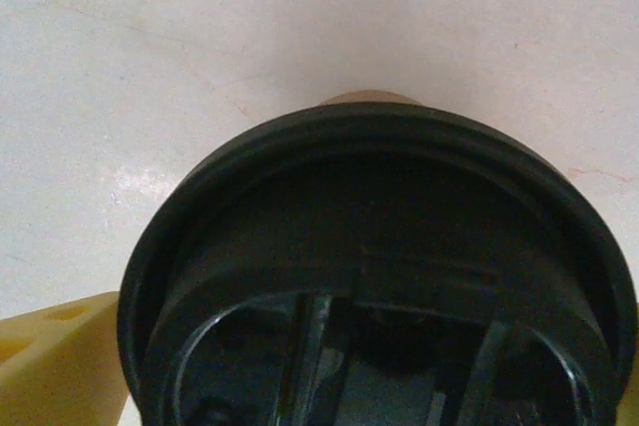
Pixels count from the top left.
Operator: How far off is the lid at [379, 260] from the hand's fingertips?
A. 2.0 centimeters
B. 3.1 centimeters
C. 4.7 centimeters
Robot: C
